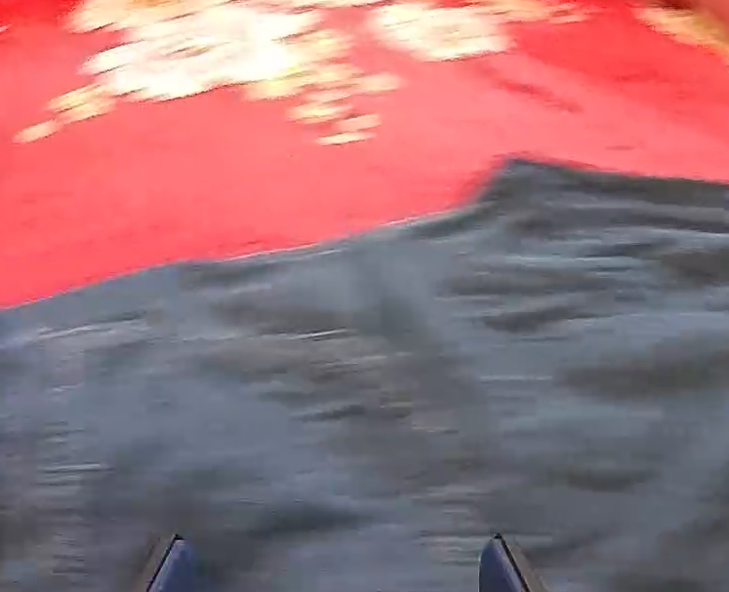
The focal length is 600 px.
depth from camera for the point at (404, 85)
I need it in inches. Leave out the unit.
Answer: 14.1
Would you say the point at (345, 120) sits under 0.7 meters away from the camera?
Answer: yes
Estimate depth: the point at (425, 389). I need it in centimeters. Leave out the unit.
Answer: 17.7
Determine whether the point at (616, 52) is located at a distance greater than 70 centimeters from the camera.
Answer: no
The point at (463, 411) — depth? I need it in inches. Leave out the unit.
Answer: 6.8
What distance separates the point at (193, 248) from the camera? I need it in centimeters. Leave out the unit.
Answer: 23.8
